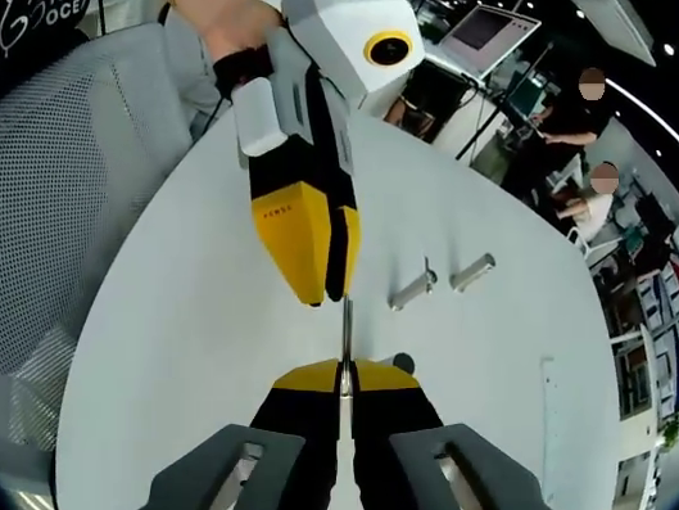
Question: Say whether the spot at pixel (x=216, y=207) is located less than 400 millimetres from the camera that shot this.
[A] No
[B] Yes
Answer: B

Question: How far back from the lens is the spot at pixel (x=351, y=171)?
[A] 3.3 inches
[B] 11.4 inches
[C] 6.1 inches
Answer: C

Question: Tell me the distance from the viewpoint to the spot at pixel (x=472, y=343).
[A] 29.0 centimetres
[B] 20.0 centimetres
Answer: A

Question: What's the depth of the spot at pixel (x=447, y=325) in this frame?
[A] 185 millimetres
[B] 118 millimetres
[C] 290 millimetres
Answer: C

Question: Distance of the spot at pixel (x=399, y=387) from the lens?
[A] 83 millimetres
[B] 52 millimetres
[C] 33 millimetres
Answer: A

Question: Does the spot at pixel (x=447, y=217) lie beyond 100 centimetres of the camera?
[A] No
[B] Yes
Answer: A

